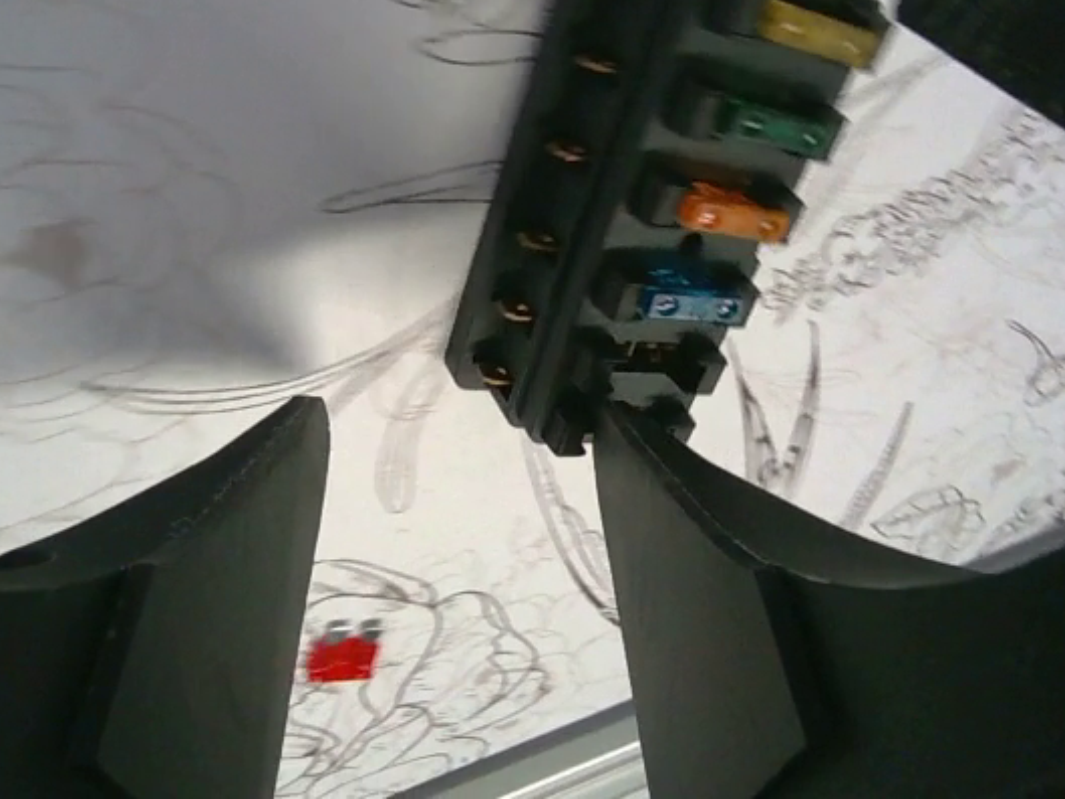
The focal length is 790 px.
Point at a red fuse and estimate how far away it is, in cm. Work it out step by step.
Location: (343, 653)
Edges: (309, 652), (377, 652)
Size in pixels = 377 - 309 = 68 px
Real size: about 1.9 cm
Distance from the camera = focal length * real size / size in pixels = 790 * 1.9 / 68 = 22.1 cm
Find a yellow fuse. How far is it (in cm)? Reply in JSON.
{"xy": [792, 25], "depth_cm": 11.7}
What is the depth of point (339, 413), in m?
0.169
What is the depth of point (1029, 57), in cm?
9.1
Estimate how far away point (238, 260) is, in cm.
14.2
